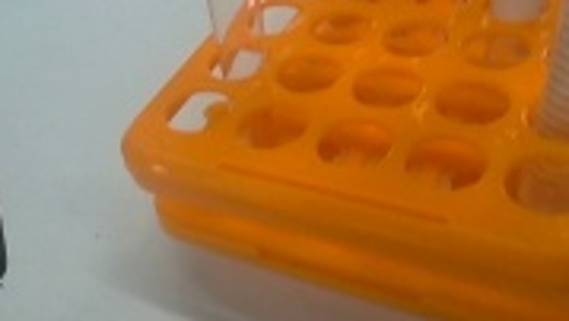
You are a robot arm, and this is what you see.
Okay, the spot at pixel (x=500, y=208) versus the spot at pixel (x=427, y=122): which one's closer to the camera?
spot at pixel (x=500, y=208)

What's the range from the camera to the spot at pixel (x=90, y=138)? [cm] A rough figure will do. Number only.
26

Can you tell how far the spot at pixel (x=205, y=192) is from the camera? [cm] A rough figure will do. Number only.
17

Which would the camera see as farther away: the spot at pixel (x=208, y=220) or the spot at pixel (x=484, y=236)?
spot at pixel (x=208, y=220)

